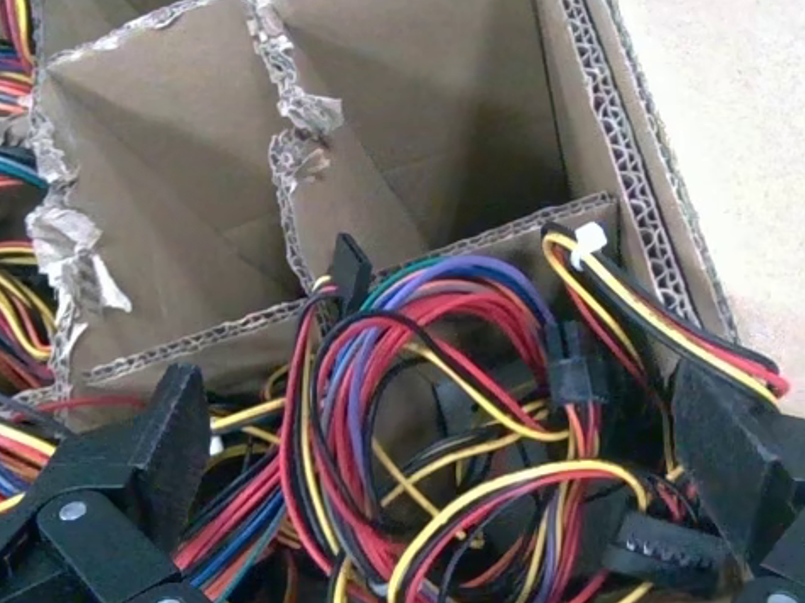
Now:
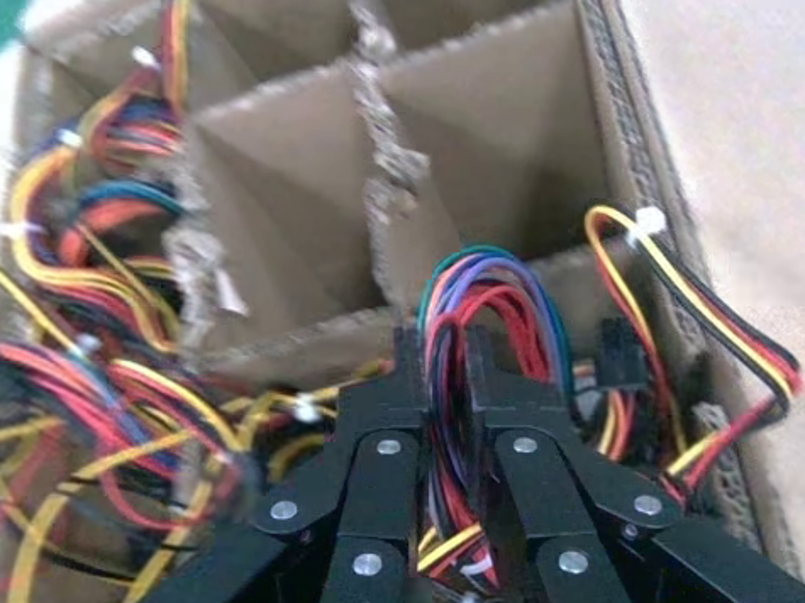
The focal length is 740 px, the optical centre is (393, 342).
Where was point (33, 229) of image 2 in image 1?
out of view
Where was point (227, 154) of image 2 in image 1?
[96, 107]
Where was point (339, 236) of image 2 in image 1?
[248, 196]
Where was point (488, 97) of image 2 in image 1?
[412, 22]
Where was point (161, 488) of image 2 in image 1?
hidden
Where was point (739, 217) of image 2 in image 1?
[737, 170]
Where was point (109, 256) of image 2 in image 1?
out of view
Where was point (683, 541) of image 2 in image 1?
on the gripper
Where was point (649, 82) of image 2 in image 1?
out of view
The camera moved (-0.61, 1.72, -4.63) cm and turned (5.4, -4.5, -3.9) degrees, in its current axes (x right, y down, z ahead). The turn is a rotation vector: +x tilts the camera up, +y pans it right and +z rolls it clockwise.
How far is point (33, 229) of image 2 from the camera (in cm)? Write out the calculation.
In image 1: out of view, so can't triangulate
Estimated depth: about 30.4 cm
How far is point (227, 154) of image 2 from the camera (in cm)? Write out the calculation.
In image 1: (96, 107)
Lens distortion: small
With the camera's turn undone = (96, 107) rotated by (-5.4, 4.5, 3.9) degrees = (181, 170)
Shift in x = 181 - 227 = -46 px
Pixels from centre = 181 - 393 = -212 px
Depth = (focal length * move right - pixels from centre * move ahead) / shift = (740 * (-0.61) - (-212) * (-4.63)) / (-46) = (-451.4 - 981.56) / (-46) = -1432.96 / (-46) = 31.2 cm
